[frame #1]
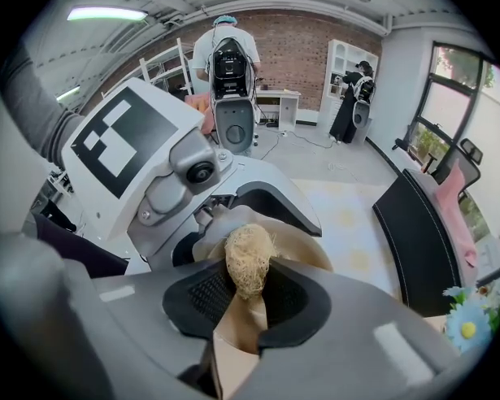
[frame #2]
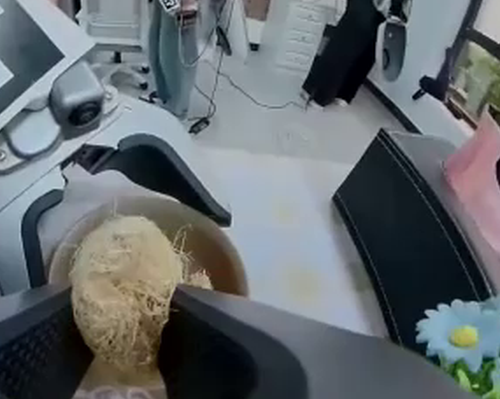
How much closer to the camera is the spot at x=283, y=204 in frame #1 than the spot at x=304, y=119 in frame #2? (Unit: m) 2.03 metres.
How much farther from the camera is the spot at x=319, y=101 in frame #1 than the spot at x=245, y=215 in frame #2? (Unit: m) 1.74 metres.
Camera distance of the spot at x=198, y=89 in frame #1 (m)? 1.75 metres.
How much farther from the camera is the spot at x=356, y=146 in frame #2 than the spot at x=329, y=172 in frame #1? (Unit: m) 0.72 metres.
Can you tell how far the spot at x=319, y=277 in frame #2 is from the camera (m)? 0.26 metres.
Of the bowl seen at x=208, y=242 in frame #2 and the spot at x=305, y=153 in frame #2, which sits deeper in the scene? The spot at x=305, y=153 in frame #2.
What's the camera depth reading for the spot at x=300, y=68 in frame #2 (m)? 2.64 metres.
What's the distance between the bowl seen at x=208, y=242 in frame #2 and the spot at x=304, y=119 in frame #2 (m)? 2.13 metres.
